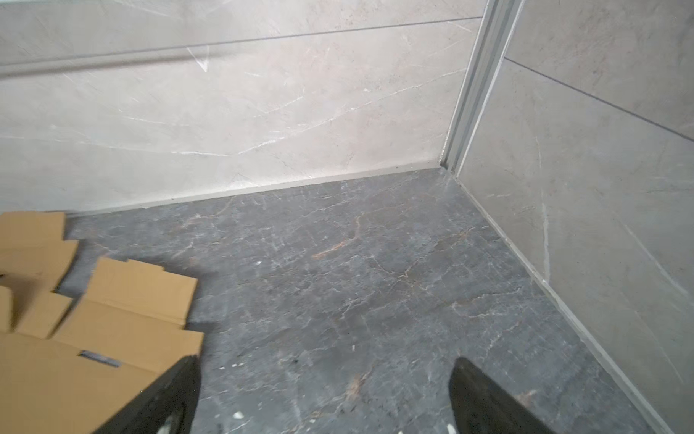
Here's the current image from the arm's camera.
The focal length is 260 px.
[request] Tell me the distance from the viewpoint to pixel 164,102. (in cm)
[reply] Looks like 38.1 cm.
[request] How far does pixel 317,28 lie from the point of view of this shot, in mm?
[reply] I'd say 373 mm.
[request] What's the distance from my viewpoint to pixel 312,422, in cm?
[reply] Depth: 24.8 cm.
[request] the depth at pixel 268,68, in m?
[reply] 0.390 m or so.
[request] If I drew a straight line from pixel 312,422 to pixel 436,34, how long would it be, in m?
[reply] Around 0.520 m, point to point.
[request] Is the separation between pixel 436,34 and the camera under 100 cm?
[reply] Yes
